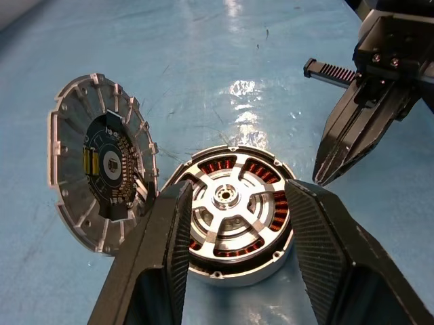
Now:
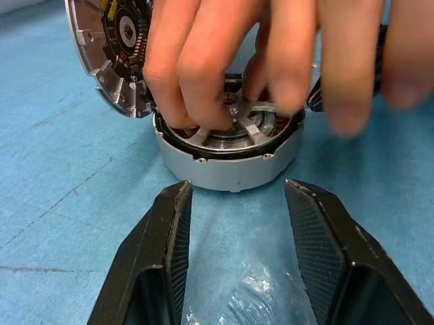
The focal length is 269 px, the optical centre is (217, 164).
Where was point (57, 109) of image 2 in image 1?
[43, 222]
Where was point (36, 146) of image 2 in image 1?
[44, 276]
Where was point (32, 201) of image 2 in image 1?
out of view
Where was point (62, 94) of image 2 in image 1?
[38, 201]
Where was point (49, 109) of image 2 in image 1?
[34, 225]
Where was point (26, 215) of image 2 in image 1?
out of view
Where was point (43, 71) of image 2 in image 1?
[2, 178]
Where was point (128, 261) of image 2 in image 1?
on the gripper
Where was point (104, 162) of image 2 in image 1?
hidden
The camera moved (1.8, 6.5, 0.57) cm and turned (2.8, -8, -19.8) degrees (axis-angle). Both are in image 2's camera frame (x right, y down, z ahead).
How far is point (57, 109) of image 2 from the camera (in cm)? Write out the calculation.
Same point in image 1: (43, 222)
Lens distortion: small
With the camera's turn undone = (43, 222) rotated by (-2.8, 8, 19.8) degrees = (80, 178)
Shift in y = 178 − 109 = 69 px
Pixels from centre = 178 − 164 = 14 px
Depth = (focal length × move down − pixels from centre × move ahead) ÷ shift = (269 × 6.5 − 14 × 0.57) ÷ 69 = (1748.5 − 7.98) ÷ 69 = 1740.52 ÷ 69 = 25.2 cm
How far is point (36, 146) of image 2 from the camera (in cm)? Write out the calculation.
Same point in image 1: (44, 276)
Lens distortion: small
With the camera's turn undone = (44, 276) rotated by (-2.8, 8, 19.8) degrees = (63, 226)
Shift in y = 226 − 146 = 80 px
Pixels from centre = 226 − 164 = 62 px
Depth = (focal length × move down − pixels from centre × move ahead) ÷ shift = (269 × 6.5 − 62 × 0.57) ÷ 80 = (1748.5 − 35.34) ÷ 80 = 1713.16 ÷ 80 = 21.4 cm
